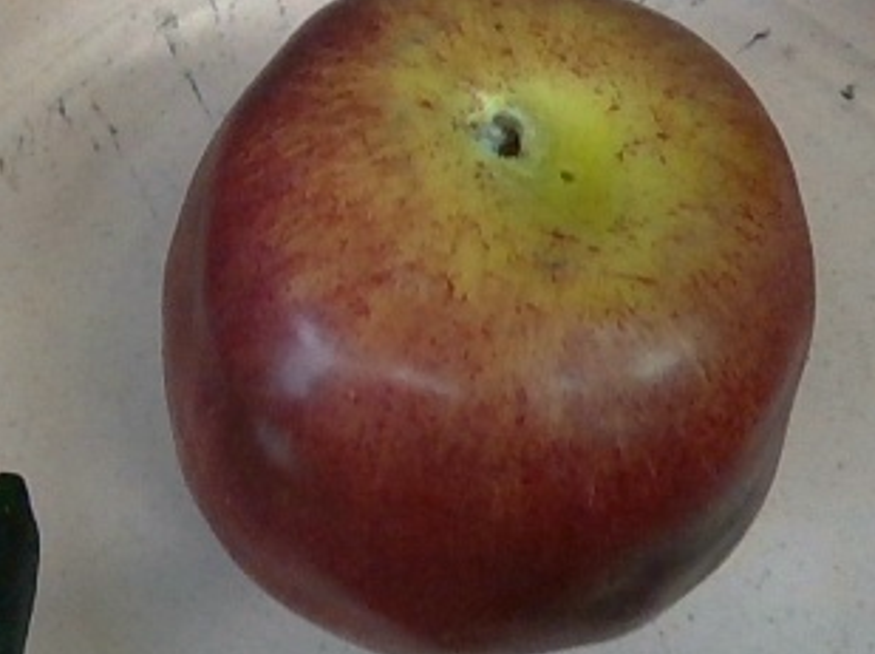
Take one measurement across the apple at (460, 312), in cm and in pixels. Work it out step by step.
True span ≈ 6.6 cm
Edge pixels: (175, 237), (791, 400)
Span in pixels = √((791 − 175)² + (400 − 237)²) = 637 px
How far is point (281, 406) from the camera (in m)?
0.108
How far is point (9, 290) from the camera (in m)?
0.178
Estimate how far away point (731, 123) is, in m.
0.116
